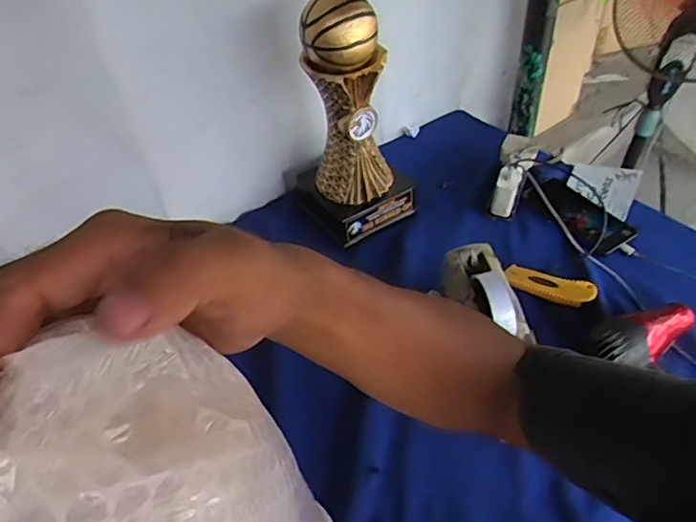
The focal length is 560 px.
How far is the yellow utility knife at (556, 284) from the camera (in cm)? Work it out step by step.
Opposite edges: (504, 273), (598, 295)
True span across the line of sight ~ 12.6 cm
Span in pixels = sqrt((598 - 504)**2 + (295 - 273)**2) = 97 px
Depth = focal length * true span / span in pixels = 560 * 12.6 / 97 = 72.7 cm
